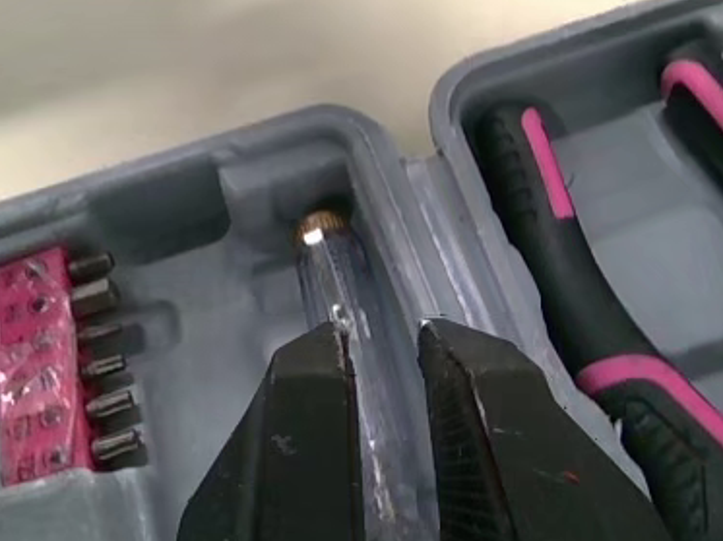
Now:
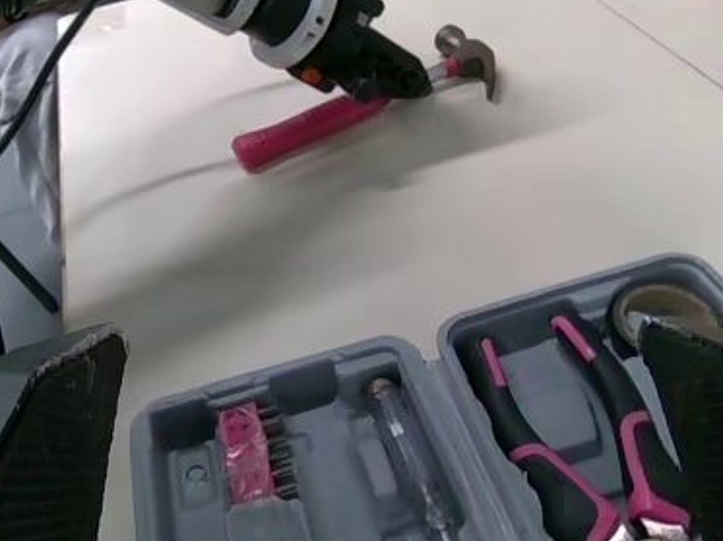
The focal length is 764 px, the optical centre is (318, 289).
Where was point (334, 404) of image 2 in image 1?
[225, 242]
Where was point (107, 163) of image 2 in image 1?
out of view
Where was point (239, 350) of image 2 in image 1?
[50, 130]
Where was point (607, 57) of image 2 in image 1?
out of view
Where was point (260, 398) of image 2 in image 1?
[72, 240]
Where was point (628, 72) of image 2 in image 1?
out of view
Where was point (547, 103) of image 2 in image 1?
out of view
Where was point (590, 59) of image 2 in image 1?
out of view
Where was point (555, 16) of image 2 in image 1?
out of view
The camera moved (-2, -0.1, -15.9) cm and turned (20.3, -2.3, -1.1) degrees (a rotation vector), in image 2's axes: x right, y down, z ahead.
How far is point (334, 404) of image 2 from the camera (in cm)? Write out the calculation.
Match in image 1: (225, 242)
Lens distortion: small
Corrected for the turn = (225, 242) rotated by (-20.3, 2.3, 1.1) degrees = (251, 517)
Parallax in y = 517 - 404 = 113 px
Pixels from centre = 517 - 289 = 228 px
Depth = (focal length * move down - pixels from centre * move ahead) / parallax = (764 * (-0.1) - 228 * (-15.9)) / 113 = (-76.4 - (-3625.2)) / 113 = 3548.8 / 113 = 31.4 cm
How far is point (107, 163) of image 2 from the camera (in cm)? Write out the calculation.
Match in image 1: out of view, so can't triangulate
Depth ~ 47.4 cm
